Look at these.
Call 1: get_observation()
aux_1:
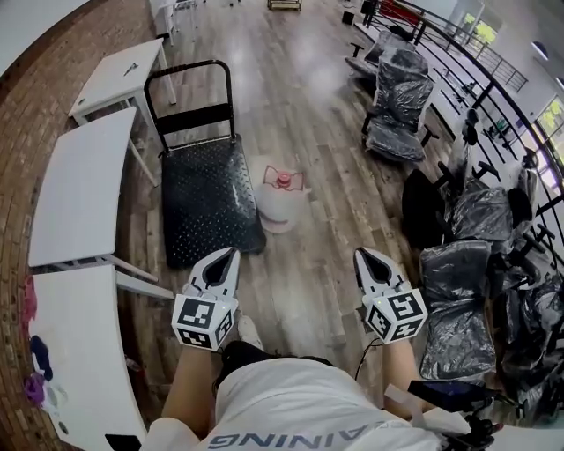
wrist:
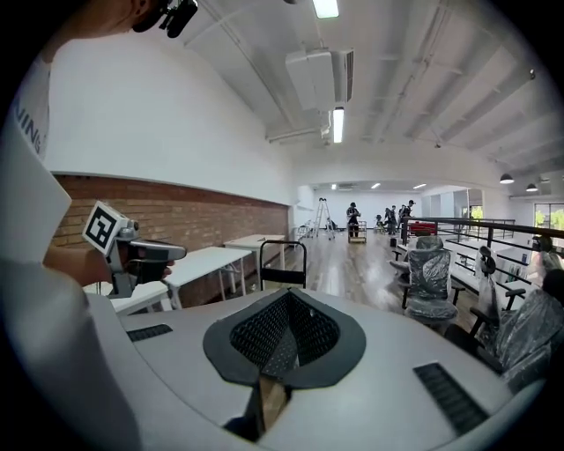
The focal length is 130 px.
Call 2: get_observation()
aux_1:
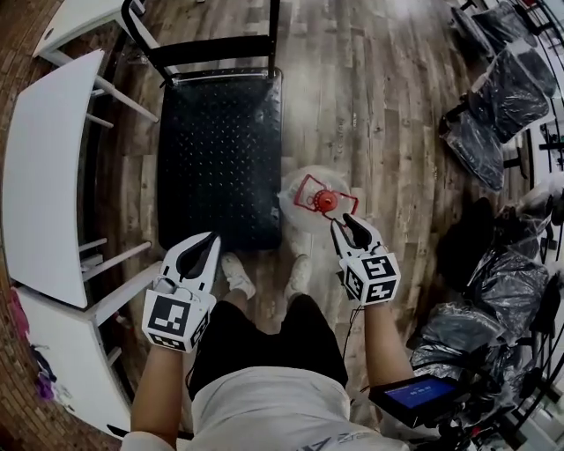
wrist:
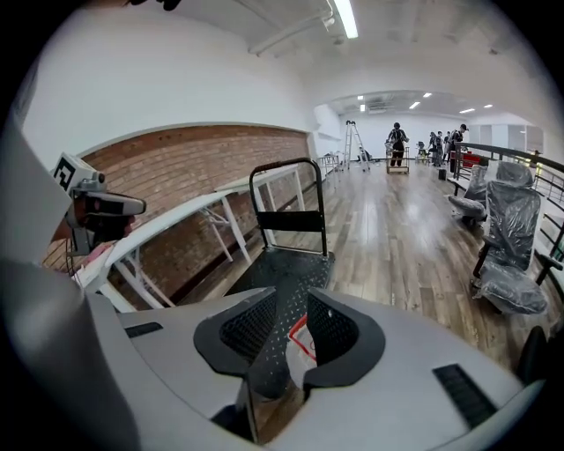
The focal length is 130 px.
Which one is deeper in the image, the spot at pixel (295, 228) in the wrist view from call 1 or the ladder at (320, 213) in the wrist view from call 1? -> In terms of distance to the camera, between the ladder at (320, 213) in the wrist view from call 1 and the spot at pixel (295, 228) in the wrist view from call 1 the larger belongs to the ladder at (320, 213) in the wrist view from call 1.
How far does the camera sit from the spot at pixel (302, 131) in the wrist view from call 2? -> Relative to the camera, the spot at pixel (302, 131) in the wrist view from call 2 sits at a depth of 2.54 meters.
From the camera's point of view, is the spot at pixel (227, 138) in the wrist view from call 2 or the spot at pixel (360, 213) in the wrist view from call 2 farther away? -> Looking at the spot at pixel (360, 213) in the wrist view from call 2 and the spot at pixel (227, 138) in the wrist view from call 2, the one further back is the spot at pixel (360, 213) in the wrist view from call 2.
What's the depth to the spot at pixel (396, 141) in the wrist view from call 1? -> The spot at pixel (396, 141) in the wrist view from call 1 is at a depth of 3.04 meters.
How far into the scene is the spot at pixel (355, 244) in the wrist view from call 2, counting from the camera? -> The spot at pixel (355, 244) in the wrist view from call 2 lies at roughly 1.18 meters from the camera.
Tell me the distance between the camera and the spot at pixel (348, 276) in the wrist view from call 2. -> As far as I can tell, the spot at pixel (348, 276) in the wrist view from call 2 is 0.89 meters from the camera.
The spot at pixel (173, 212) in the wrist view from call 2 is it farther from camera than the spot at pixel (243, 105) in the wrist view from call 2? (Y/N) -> N
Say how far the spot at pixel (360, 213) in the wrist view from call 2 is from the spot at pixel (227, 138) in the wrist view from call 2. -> The direct distance between the spot at pixel (360, 213) in the wrist view from call 2 and the spot at pixel (227, 138) in the wrist view from call 2 works out to 1.92 meters.
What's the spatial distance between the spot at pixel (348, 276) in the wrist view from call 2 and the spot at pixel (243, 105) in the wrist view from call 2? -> The actual distance between the spot at pixel (348, 276) in the wrist view from call 2 and the spot at pixel (243, 105) in the wrist view from call 2 is close to 2.11 meters.
